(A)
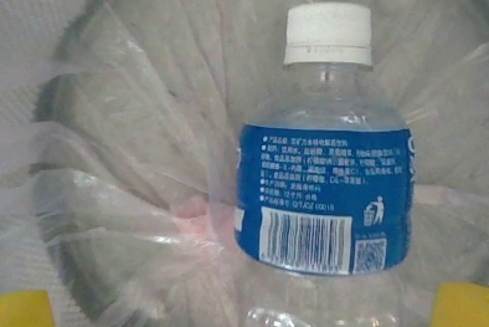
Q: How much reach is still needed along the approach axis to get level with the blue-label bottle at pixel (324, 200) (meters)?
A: 0.059
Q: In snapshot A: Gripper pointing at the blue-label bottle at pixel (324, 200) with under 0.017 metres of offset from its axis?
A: no
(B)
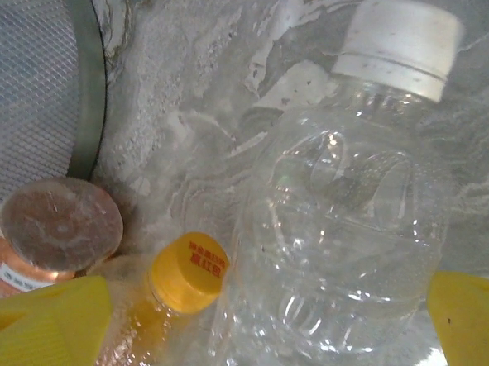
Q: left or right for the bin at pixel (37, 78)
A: left
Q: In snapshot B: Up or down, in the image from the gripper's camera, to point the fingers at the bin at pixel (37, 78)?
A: up
